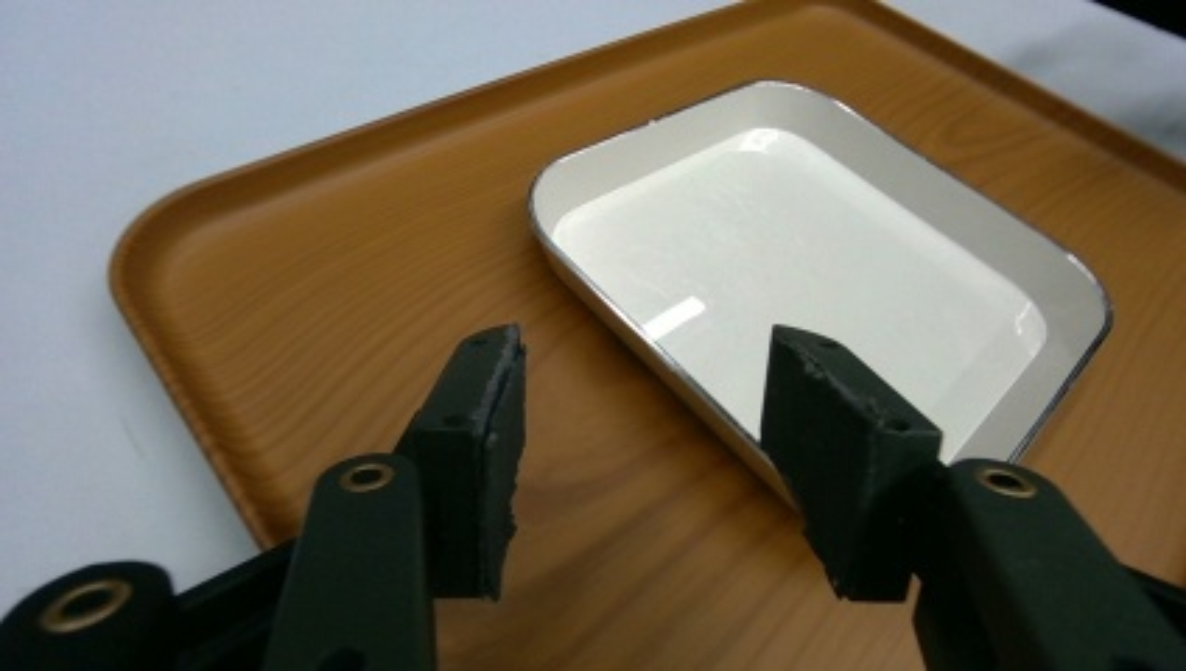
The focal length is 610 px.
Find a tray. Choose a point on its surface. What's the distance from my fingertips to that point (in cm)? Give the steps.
Where the fingertips would meet: pixel (644, 376), depth ≈ 11.4 cm
Tray: pixel (751, 216), depth ≈ 22.9 cm
Forward = object depth - fingertip depth = 22.9 - 11.4 = 11.5 cm
Right of the fingertips ≈ 5.0 cm
Down from the fingertips ≈ -5.2 cm
Straight-line distance = √(forward² + right² + down²) = √(11.5² + 5.0² + (-5.2)²) = 13.6 cm
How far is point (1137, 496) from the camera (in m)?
0.18
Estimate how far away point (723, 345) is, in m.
0.19
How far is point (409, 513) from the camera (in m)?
0.06
